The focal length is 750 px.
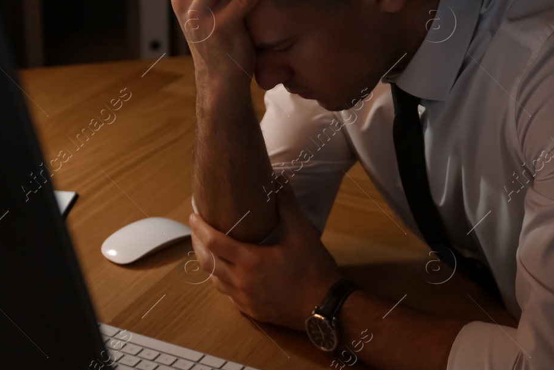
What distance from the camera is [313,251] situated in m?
1.03

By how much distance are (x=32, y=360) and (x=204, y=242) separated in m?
0.73

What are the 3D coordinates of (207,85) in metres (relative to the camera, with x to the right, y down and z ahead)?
(-0.11, -0.15, 1.14)

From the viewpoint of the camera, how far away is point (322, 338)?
0.95 m

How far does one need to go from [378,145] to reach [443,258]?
23cm

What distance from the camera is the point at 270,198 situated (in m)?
1.12

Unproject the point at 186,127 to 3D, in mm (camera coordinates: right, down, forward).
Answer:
(-180, -115, 1500)

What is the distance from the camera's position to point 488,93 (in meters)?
1.05

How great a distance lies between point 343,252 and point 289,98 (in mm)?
321

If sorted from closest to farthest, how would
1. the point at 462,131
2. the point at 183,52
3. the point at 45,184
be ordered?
the point at 45,184 < the point at 462,131 < the point at 183,52

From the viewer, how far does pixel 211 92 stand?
113 cm

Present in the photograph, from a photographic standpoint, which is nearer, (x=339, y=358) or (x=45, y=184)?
(x=45, y=184)

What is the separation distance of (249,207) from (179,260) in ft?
0.44

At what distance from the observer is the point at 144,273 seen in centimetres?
110

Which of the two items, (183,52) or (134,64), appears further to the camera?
(183,52)

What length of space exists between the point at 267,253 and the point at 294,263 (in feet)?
0.13

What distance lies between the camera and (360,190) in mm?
1367

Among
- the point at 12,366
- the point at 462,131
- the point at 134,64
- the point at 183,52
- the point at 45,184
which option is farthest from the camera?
the point at 183,52

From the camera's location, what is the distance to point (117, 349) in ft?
3.09

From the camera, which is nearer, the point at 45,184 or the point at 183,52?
the point at 45,184

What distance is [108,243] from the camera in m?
1.14

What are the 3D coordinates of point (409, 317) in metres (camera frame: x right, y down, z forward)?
(0.17, 0.17, 0.95)

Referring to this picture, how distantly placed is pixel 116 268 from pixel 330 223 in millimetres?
364
